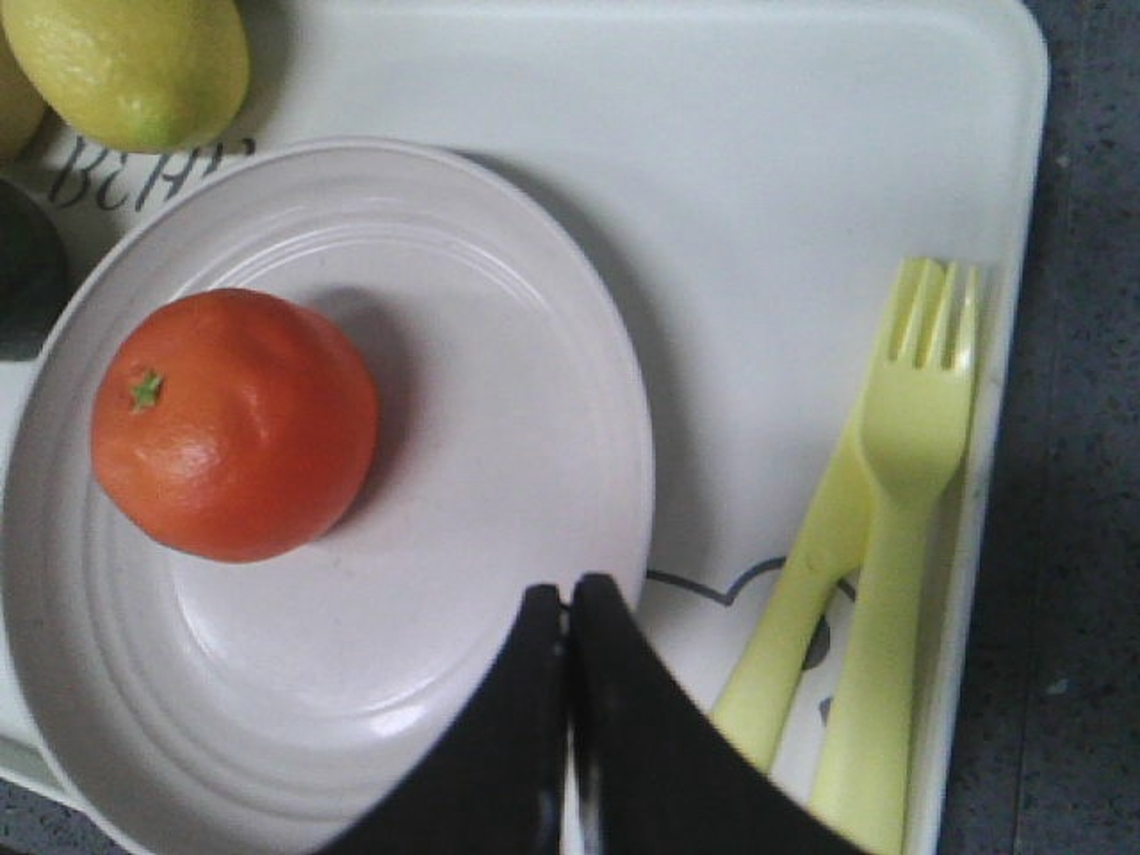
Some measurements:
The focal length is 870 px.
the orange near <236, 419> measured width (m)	0.067
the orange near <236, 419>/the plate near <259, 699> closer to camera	orange
